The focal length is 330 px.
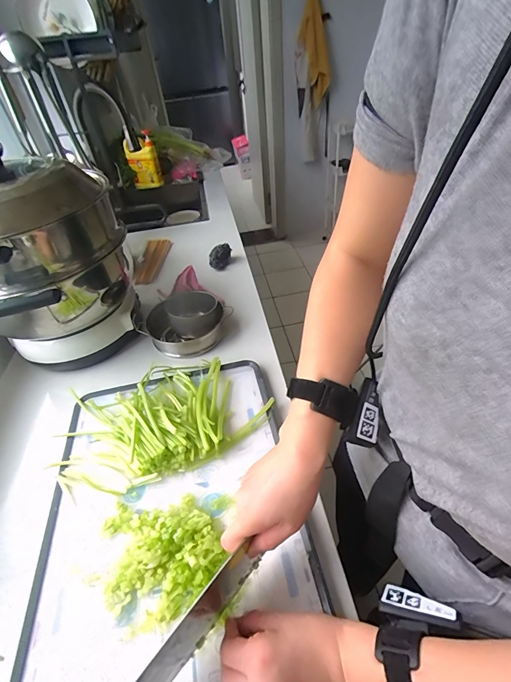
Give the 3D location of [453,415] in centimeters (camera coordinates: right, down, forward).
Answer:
(11.5, 4.3, 19.3)

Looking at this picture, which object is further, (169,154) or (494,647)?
(169,154)

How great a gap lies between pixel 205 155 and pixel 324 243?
1211 millimetres

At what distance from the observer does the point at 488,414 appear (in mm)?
164

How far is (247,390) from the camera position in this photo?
0.594 metres

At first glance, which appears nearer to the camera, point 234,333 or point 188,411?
point 188,411

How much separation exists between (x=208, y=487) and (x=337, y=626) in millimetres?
228

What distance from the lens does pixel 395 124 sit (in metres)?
0.226

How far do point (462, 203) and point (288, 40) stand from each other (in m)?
2.609

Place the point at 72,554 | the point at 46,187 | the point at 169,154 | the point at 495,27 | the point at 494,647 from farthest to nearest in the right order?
the point at 169,154
the point at 46,187
the point at 72,554
the point at 494,647
the point at 495,27

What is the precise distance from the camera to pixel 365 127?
0.816ft

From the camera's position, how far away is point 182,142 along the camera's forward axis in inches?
71.43

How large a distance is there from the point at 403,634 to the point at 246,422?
326mm

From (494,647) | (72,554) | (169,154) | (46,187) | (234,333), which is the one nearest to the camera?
(494,647)

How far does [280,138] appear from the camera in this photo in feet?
8.186

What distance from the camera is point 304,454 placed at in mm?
330

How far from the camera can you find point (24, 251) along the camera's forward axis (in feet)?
1.614

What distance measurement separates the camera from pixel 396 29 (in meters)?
0.197

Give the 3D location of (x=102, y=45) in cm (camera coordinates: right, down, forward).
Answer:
(-38.7, -74.6, 85.7)

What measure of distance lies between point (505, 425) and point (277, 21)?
9.010 feet

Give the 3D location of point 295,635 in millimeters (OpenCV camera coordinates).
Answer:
(36, 267, 293)

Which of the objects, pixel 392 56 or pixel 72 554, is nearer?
pixel 392 56

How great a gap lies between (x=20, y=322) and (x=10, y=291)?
2.41 inches
